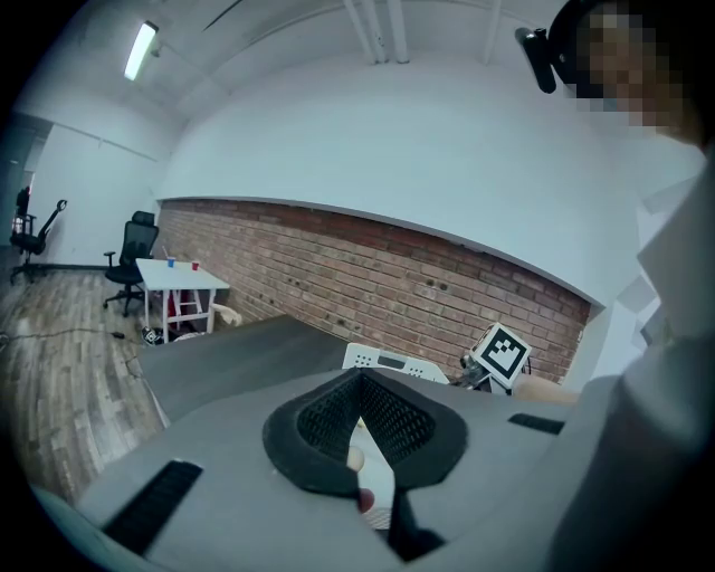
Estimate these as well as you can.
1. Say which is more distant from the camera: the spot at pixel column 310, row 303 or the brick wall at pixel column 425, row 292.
The spot at pixel column 310, row 303, I'd say.
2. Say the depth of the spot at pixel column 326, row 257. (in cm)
Roughly 95.9 centimetres.
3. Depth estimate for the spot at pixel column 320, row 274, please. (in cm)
That's 97.2 centimetres.
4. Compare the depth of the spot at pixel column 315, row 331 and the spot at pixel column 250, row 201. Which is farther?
My answer is the spot at pixel column 250, row 201.
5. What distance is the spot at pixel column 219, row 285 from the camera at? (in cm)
It's 109.1 centimetres away.
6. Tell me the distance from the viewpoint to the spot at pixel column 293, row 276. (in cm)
It's about 101.9 centimetres away.
